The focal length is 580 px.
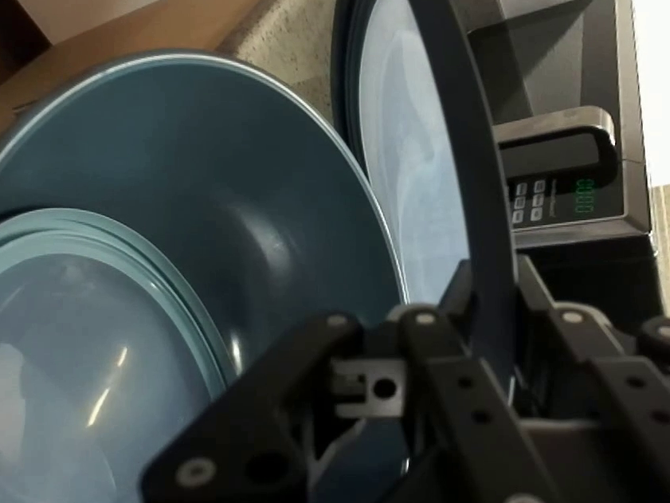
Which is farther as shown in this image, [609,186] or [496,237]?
[609,186]

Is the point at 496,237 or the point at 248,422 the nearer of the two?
the point at 248,422

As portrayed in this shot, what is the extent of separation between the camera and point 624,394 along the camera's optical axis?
0.09m

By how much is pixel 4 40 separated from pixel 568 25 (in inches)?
39.88

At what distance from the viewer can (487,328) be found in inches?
4.85

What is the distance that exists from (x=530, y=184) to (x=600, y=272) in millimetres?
109

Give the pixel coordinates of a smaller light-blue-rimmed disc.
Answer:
(88, 351)

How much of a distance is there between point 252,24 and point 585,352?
476mm

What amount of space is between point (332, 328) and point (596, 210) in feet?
1.40

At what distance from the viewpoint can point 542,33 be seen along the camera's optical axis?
766mm

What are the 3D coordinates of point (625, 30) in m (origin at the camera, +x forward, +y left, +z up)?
(0.670, -0.348, 0.265)

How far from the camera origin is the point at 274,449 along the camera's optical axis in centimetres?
9.1

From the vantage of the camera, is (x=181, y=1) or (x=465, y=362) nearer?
(x=465, y=362)

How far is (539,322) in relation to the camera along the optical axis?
12.7 cm

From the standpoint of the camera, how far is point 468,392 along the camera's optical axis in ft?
0.31

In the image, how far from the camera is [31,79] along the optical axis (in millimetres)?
947

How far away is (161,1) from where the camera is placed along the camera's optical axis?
0.99 m

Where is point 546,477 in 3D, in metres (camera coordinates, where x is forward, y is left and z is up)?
(0.073, -0.027, -0.029)
